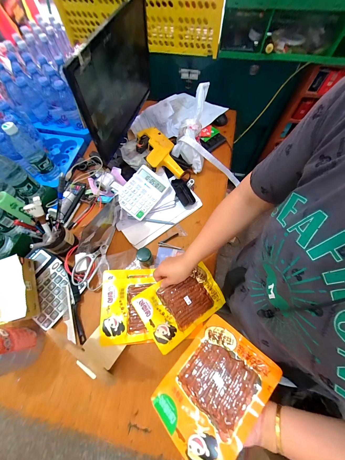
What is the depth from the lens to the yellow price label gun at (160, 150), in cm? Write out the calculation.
Opposite edges: (144, 129), (177, 178)
Physical size parallel to the image plane ≈ 21.3 cm
Apparent size = √((177 − 144)² + (178 − 129)²) = 59 px
Focal length ≈ 190 px
Distance from the camera = focal length × physical size / apparent size = 190 × 21.3 / 59 = 68.6 cm
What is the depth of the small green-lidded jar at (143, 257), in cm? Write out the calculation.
Opposite edges: (145, 246), (145, 266)
Physical size parallel to the image plane ≈ 5.9 cm
Apparent size = 266 − 246 = 20 px
Distance from the camera = focal length × physical size / apparent size = 190 × 5.9 / 20 = 56.0 cm
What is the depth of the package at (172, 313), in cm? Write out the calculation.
Opposite edges: (146, 329), (216, 282)
Physical size parallel to the image plane ≈ 22.6 cm
Apparent size = √((216 − 146)² + (329 − 282)²) = 84 px
Distance from the camera = focal length × physical size / apparent size = 190 × 22.6 / 84 = 51.1 cm
